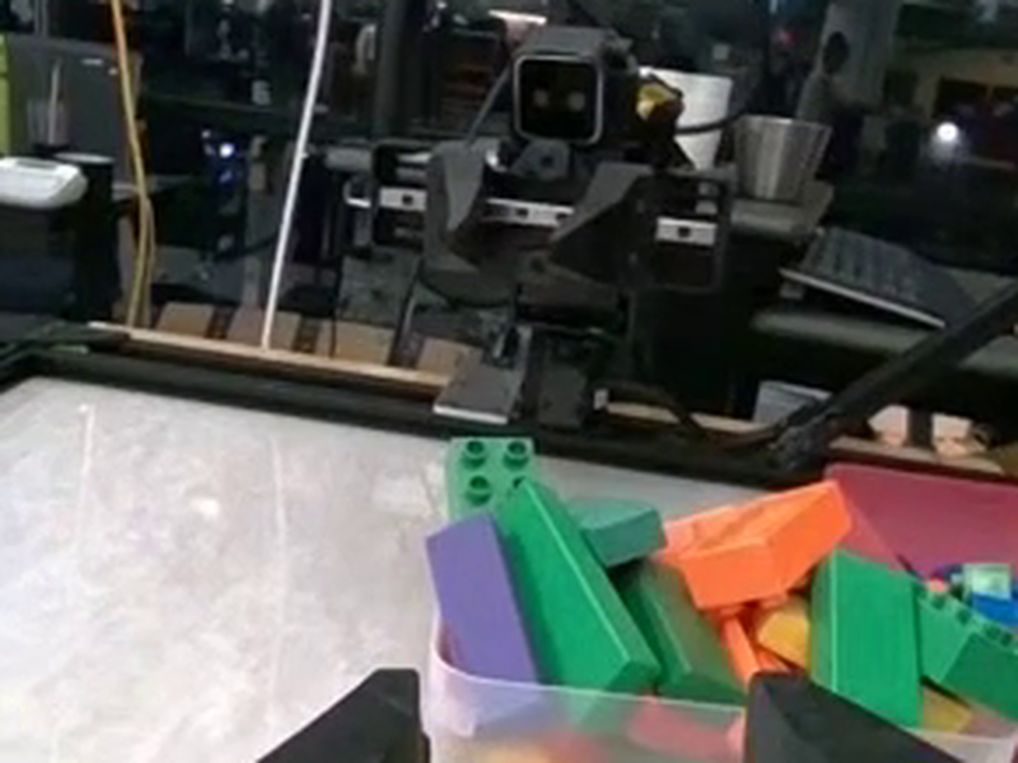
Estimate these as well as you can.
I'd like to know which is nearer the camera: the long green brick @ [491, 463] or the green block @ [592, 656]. The green block.
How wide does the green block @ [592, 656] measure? 2.9 cm.
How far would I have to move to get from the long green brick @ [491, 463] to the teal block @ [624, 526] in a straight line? 7.4 cm.
